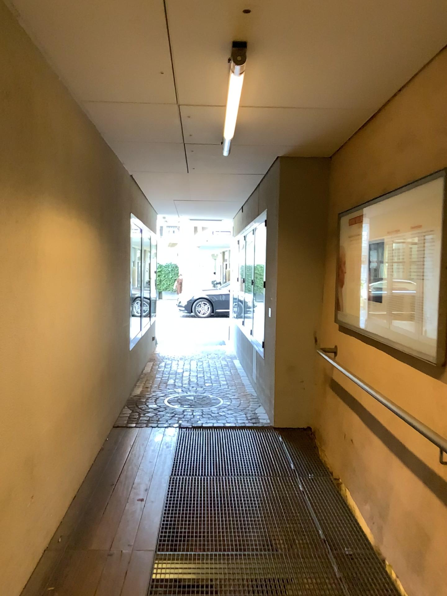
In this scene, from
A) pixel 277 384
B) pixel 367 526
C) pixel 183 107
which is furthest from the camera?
pixel 277 384

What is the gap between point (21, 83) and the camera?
2.21m

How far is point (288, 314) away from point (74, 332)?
87.7 inches

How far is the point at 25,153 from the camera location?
89.4 inches

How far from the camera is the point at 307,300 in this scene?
4.72m

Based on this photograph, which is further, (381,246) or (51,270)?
(381,246)

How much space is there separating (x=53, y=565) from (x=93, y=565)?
0.20 m

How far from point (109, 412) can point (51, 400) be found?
1876 mm

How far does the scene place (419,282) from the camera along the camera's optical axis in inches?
96.3

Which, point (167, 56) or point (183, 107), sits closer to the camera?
point (167, 56)

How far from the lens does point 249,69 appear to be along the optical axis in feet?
8.43

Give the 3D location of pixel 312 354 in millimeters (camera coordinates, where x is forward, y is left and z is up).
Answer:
(4738, -834, -549)

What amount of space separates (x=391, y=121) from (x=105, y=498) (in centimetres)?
300

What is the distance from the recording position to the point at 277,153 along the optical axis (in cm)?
458

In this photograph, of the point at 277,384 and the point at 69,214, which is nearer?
the point at 69,214

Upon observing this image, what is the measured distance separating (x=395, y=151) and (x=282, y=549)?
2345 millimetres

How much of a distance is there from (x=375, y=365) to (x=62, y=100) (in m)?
2.48

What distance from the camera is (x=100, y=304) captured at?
4.02 metres

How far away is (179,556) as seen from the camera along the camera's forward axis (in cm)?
264

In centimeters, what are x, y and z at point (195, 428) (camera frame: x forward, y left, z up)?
(460, 27, -122)

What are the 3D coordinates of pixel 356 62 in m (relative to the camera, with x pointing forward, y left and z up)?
(2.50, -0.66, 1.17)

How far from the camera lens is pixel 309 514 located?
3096 millimetres

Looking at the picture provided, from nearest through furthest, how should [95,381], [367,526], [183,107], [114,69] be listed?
[114,69], [367,526], [183,107], [95,381]
